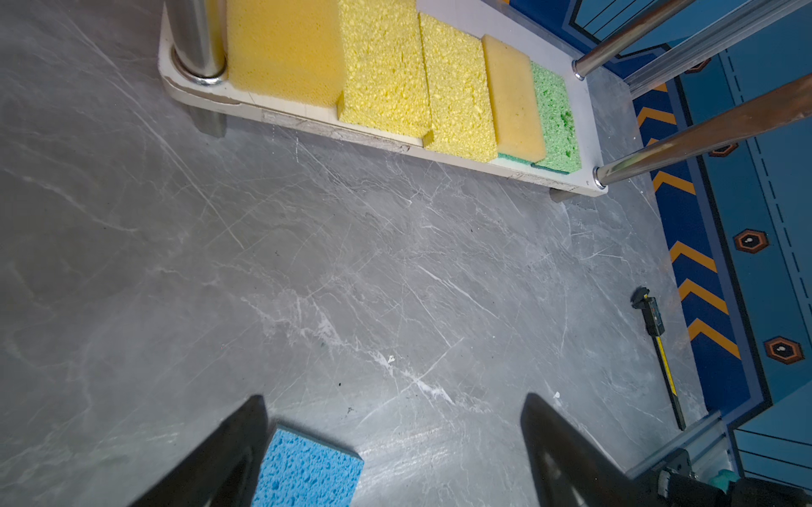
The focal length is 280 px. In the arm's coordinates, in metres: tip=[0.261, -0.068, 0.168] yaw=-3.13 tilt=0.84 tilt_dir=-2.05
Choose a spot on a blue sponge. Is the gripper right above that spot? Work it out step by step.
Blue sponge: pixel (308, 472)
Where the gripper would land: (300, 363)
Offset right in the picture: about 0.009 m
Offset up in the picture: about -0.070 m
Picture right, in the arm's axes = (cos(yaw), sin(yaw)) = (cos(-3.13), sin(-3.13)) = (-1.000, -0.012)
Picture up, in the arm's axes = (-sin(yaw), cos(yaw)) = (0.012, -1.000)
Move = offset right * picture right + offset up * picture up = 0.009 * (-1.000, -0.012) + (-0.070) * (0.012, -1.000) = (-0.010, 0.070) m
Goal = tip + move = (0.261, -0.068) + (-0.010, 0.070) = (0.251, 0.002) m
Distance to move = sqrt((-0.010)^2 + 0.070^2) = 0.071 m
Lined up (within 0.02 m)? 0.071 >= 0.02, so no
